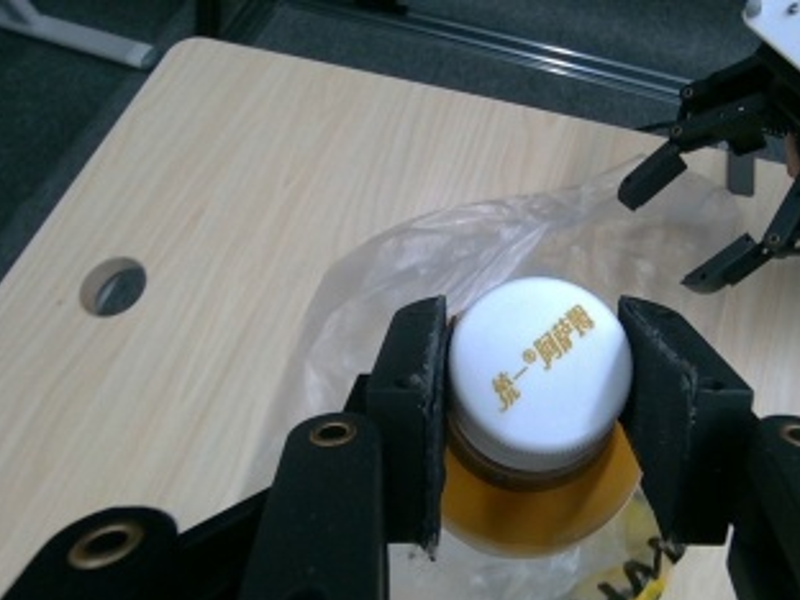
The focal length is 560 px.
Suppose a robot drags the white cap at x=539, y=357 a little to the left. Relative to the image, is that away from the centre or toward the centre?
Answer:
toward the centre
Would the white cap at x=539, y=357 mostly fit inside a crop of the image's right half?
Answer:
yes
